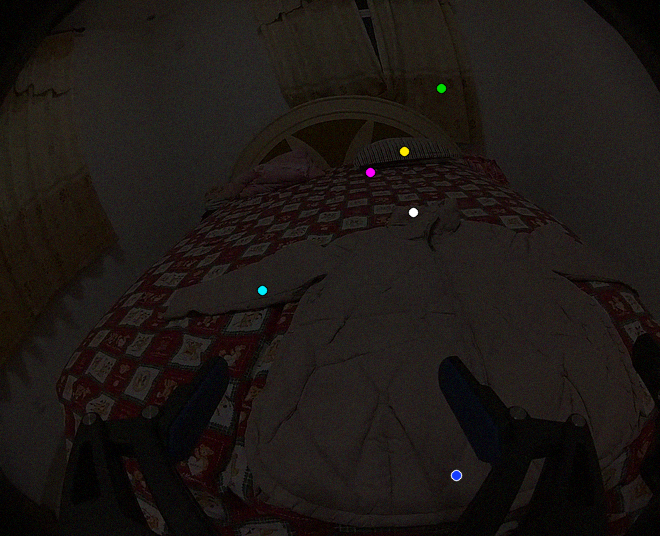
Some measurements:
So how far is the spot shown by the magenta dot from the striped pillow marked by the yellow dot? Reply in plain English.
Straight line: 26 cm.
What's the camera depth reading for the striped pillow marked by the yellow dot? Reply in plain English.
Somewhere near 128 cm.
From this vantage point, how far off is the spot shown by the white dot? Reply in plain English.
That's 59 cm.
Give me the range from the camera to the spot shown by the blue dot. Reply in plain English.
15 cm or so.
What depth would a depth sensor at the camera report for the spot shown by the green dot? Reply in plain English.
Around 125 cm.
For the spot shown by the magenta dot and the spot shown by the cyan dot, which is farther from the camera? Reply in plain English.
That's the spot shown by the magenta dot.
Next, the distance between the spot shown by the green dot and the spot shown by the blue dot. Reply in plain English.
Around 199 cm, point to point.
